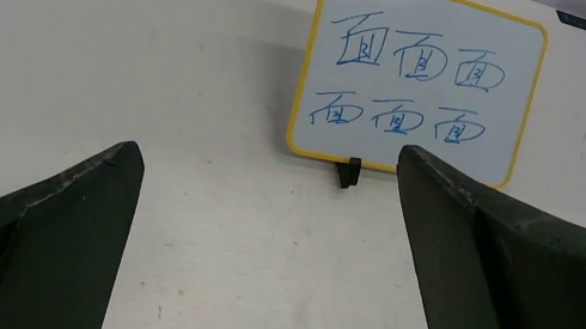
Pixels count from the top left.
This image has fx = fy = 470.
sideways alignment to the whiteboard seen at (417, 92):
0.157 meters right
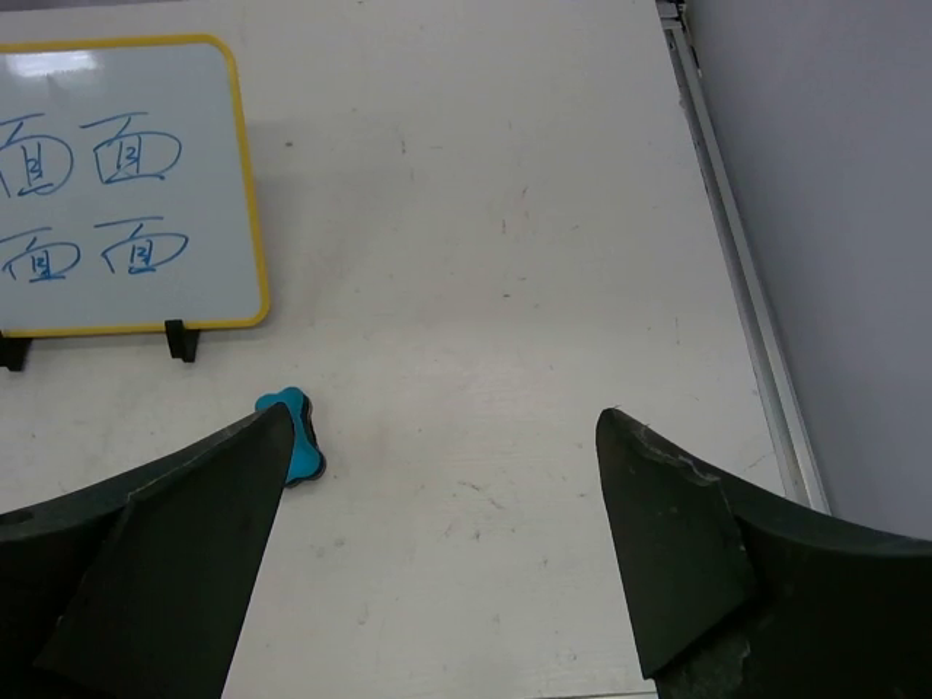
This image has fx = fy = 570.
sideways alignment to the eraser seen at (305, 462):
0.112 meters left
